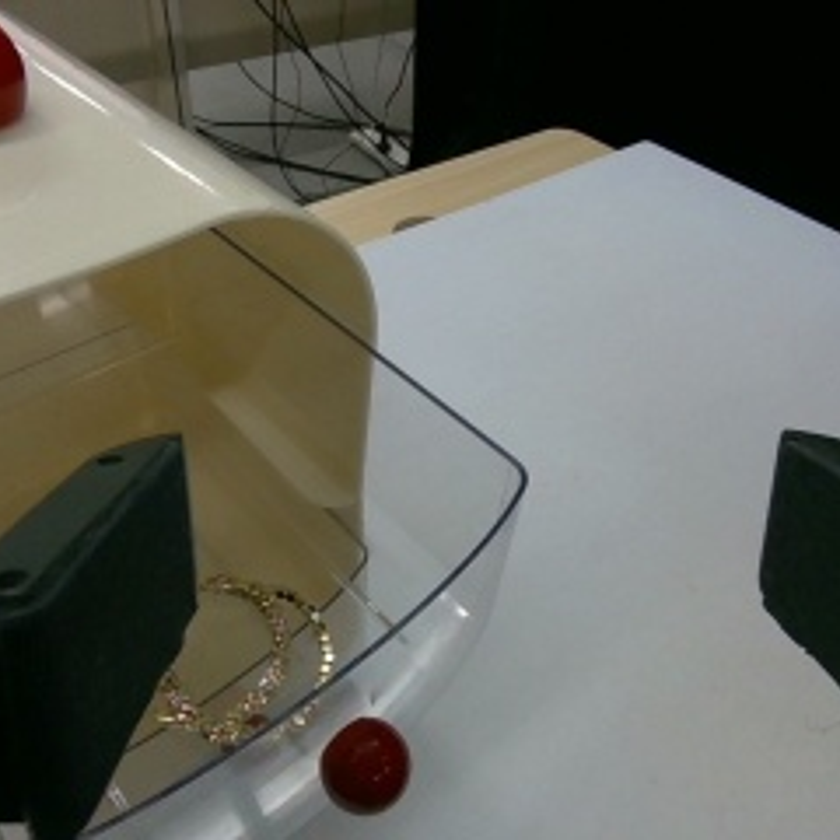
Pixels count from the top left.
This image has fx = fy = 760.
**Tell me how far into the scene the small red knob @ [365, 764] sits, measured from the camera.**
138 mm.

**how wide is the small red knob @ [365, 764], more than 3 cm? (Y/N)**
N.

